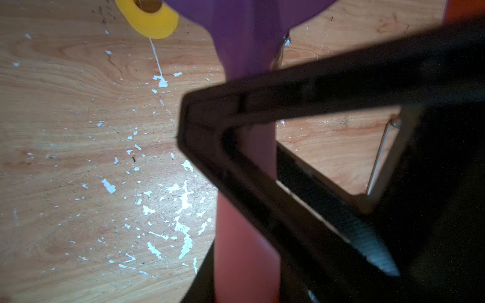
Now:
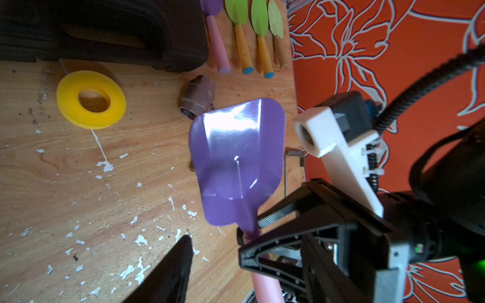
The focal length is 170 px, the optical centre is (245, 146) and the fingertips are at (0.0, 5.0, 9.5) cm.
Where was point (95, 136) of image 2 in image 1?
[153, 47]
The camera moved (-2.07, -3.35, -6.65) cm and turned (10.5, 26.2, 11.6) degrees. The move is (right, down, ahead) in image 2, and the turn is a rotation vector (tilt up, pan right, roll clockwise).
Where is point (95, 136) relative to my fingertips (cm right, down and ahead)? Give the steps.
Same point in image 1: (153, 47)
Lens distortion: small
With the camera's turn undone = (153, 47) rotated by (-10.5, -26.2, -11.6) degrees = (-1, 84)
Disparity in x = -1 − 95 = -96 px
Pixels from centre = -1 − 245 = -246 px
Depth = (focal length × move right − pixels from centre × move ahead) ÷ disparity = (170 × (-2.07) − (-246) × (-6.65)) ÷ (-96) = (-351.9 − 1635.9) ÷ (-96) = -1987.8 ÷ (-96) = 20.7 cm
Right of the camera = (x − centre x) × depth ÷ focal length = (95 − 245) × 20.7 ÷ 170 = -18.3 cm
Down from the camera = (y − centre y) × depth ÷ focal length = (136 − 146) × 20.7 ÷ 170 = -1.2 cm
From the fingertips = (right, down, depth) − fingertips = (-18.3, -1.2, 20.7) − (0.0, 5.0, 9.5) = (-18.3, -6.2, 11.2) cm
Between the fingers? no
